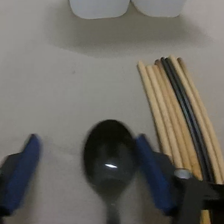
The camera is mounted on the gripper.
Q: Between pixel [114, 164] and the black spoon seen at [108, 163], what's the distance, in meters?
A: ~0.003 m
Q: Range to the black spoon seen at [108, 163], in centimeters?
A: Maybe 11.2 cm.
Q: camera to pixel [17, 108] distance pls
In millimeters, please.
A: Pixel [17, 108] sits about 123 mm away.
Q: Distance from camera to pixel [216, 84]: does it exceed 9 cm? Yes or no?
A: Yes
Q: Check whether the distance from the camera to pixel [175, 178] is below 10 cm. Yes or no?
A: Yes
